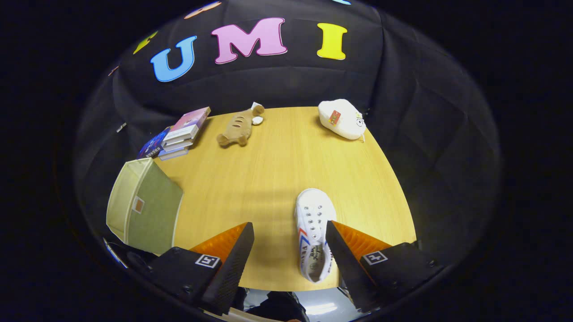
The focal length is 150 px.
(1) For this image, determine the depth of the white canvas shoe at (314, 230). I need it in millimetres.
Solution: 248 millimetres
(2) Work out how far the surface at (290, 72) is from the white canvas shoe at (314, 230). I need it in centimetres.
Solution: 74.1 centimetres
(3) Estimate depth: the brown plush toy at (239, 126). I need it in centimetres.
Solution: 49.7 centimetres
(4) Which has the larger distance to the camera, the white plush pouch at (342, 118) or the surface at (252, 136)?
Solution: The surface at (252, 136)
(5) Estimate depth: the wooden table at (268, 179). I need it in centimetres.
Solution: 39.9 centimetres
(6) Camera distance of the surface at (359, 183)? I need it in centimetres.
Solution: 36.4 centimetres
